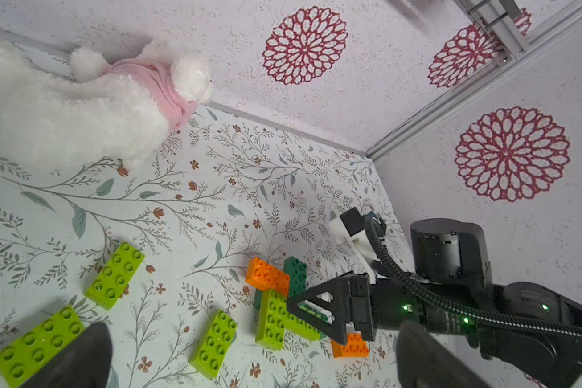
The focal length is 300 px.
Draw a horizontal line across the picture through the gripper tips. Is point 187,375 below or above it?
below
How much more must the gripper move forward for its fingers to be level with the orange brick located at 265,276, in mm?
around 259 millimeters
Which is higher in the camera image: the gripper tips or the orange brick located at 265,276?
the orange brick located at 265,276
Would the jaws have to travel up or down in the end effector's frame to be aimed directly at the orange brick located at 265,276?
down
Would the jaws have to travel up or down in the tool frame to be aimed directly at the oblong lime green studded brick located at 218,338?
down
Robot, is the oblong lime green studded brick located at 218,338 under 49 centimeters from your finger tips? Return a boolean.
true
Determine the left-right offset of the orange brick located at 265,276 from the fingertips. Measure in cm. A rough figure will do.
1 centimeter to the right
